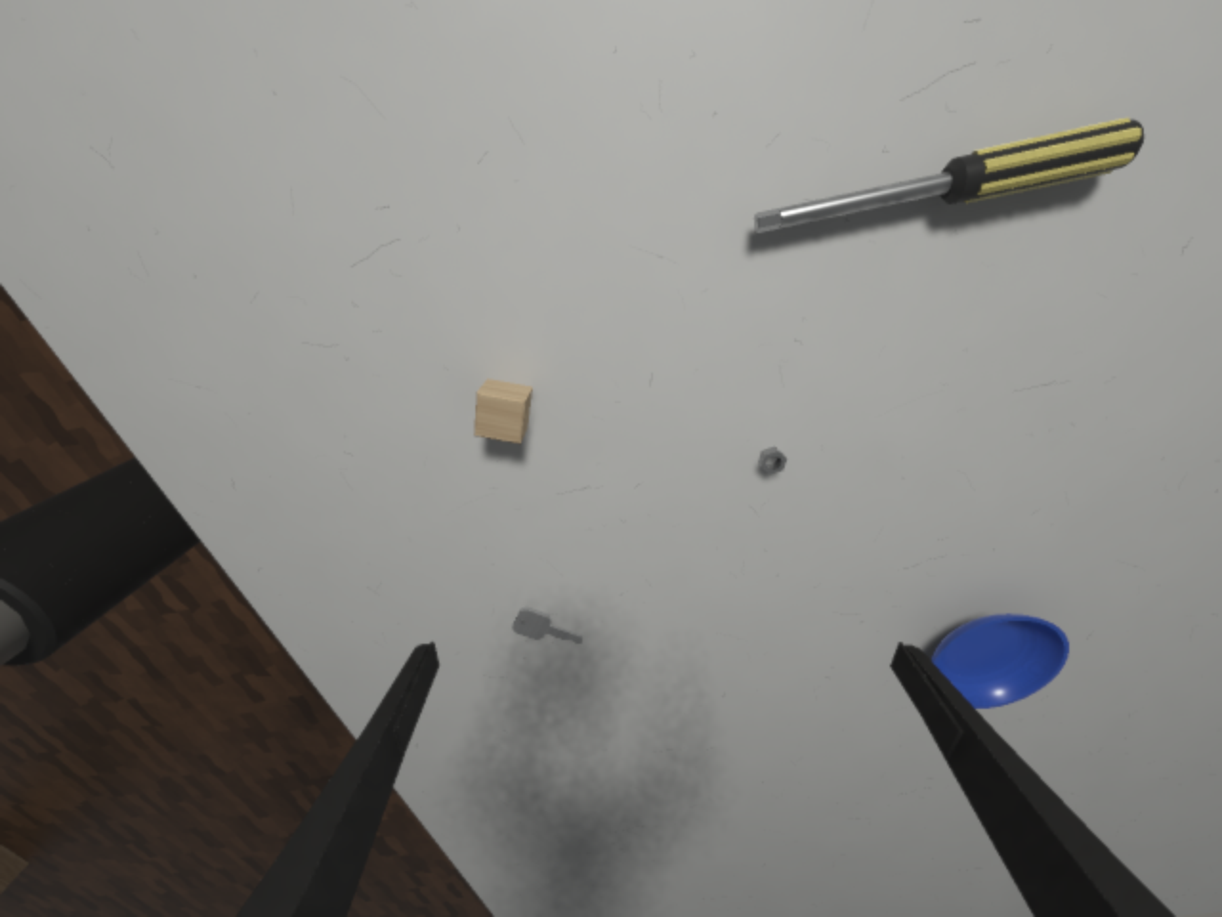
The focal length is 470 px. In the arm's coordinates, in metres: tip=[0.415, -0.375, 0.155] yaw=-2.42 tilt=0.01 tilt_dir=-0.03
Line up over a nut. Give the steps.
Nut: at (776, 465)
Going straight down, the gripper lands at: (634, 385)
Offset right in the image ~ 0.081 m
Offset up in the image ~ -0.046 m
Image right, in the arm's axes = (cos(yaw), sin(yaw)) = (cos(-2.42), sin(-2.42)) = (-0.751, -0.661)
Image up, in the arm's axes = (-sin(yaw), cos(yaw)) = (0.661, -0.751)
Move = offset right * image right + offset up * image up = 0.081 * (-0.751, -0.661) + (-0.046) * (0.661, -0.751) = (-0.091, -0.019) m
New position = tip + move = (0.415, -0.375) + (-0.091, -0.019) = (0.324, -0.394) m
Length of the move = sqrt((-0.091)**2 + (-0.019)**2) = 0.093 m
Lined up before the move (within 0.02 m)? 0.093 >= 0.02, so no
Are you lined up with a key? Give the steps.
Key: at (541, 625)
Going straight down, the gripper lands at: (634, 385)
Offset right in the image ~ -0.061 m
Offset up in the image ~ -0.168 m
Image right, in the arm's axes = (cos(yaw), sin(yaw)) = (cos(-2.42), sin(-2.42)) = (-0.751, -0.661)
Image up, in the arm's axes = (-sin(yaw), cos(yaw)) = (0.661, -0.751)
Move = offset right * image right + offset up * image up = -0.061 * (-0.751, -0.661) + (-0.168) * (0.661, -0.751) = (-0.065, 0.166) m
New position = tip + move = (0.415, -0.375) + (-0.065, 0.166) = (0.350, -0.209) m
Length of the move = sqrt((-0.065)**2 + 0.166**2) = 0.178 m
Lined up (within 0.02 m)? 0.178 >= 0.02, so no
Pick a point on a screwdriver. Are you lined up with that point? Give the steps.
Screwdriver: at (988, 172)
Going straight down, the gripper lands at: (634, 385)
Offset right in the image ~ 0.141 m
Offset up in the image ~ 0.095 m
Image right, in the arm's axes = (cos(yaw), sin(yaw)) = (cos(-2.42), sin(-2.42)) = (-0.751, -0.661)
Image up, in the arm's axes = (-sin(yaw), cos(yaw)) = (0.661, -0.751)
Move = offset right * image right + offset up * image up = 0.141 * (-0.751, -0.661) + 0.095 * (0.661, -0.751) = (-0.043, -0.165) m
New position = tip + move = (0.415, -0.375) + (-0.043, -0.165) = (0.372, -0.540) m
Length of the move = sqrt((-0.043)**2 + (-0.165)**2) = 0.171 m
Lined up (within 0.02 m)? 0.171 >= 0.02, so no
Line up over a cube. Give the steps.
Cube: at (503, 411)
Going straight down, the gripper lands at: (634, 385)
Offset right in the image ~ -0.065 m
Offset up in the image ~ -0.006 m
Image right, in the arm's axes = (cos(yaw), sin(yaw)) = (cos(-2.42), sin(-2.42)) = (-0.751, -0.661)
Image up, in the arm's axes = (-sin(yaw), cos(yaw)) = (0.661, -0.751)
Move = offset right * image right + offset up * image up = -0.065 * (-0.751, -0.661) + (-0.006) * (0.661, -0.751) = (0.045, 0.047) m
New position = tip + move = (0.415, -0.375) + (0.045, 0.047) = (0.460, -0.328) m
Length of the move = sqrt(0.045**2 + 0.047**2) = 0.065 m
Lined up before the move (within 0.02 m)? 0.065 >= 0.02, so no
